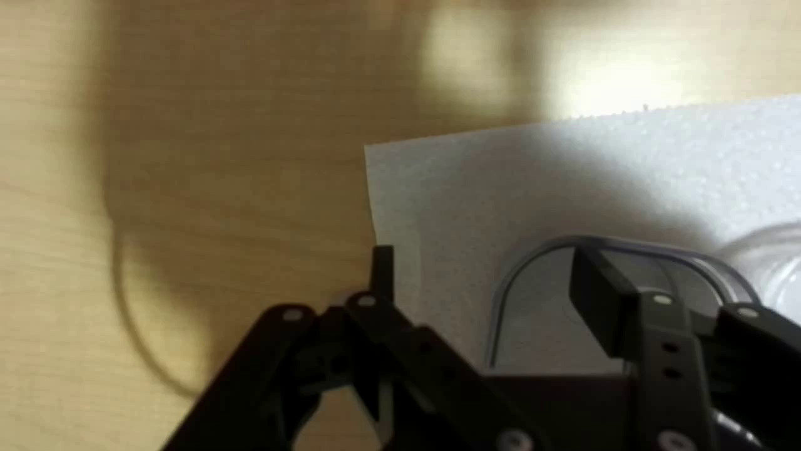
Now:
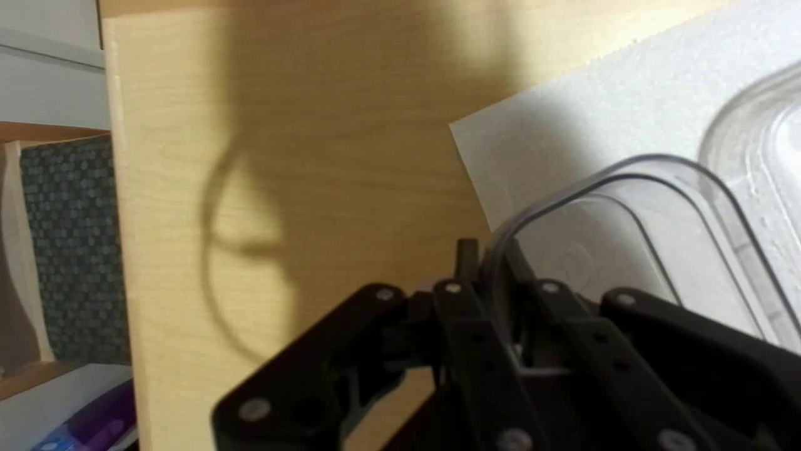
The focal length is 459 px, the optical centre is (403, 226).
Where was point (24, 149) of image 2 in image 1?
out of view
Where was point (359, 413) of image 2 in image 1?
on the gripper
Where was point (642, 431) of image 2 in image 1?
on the gripper
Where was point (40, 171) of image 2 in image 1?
out of view
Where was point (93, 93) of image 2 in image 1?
out of view
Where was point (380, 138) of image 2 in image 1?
[266, 176]
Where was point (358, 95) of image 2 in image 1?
[235, 110]
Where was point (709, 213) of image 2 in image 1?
hidden
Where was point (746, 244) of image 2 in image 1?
hidden
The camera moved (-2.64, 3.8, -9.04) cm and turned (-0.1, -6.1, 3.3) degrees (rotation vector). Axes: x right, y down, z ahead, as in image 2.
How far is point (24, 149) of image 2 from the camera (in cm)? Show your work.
Same point in image 1: out of view, so can't triangulate
Estimated depth ≈ 80.3 cm
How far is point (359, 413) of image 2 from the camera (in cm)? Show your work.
Same point in image 1: it moves with the camera, so can't triangulate
Estimated depth ≈ 10.7 cm
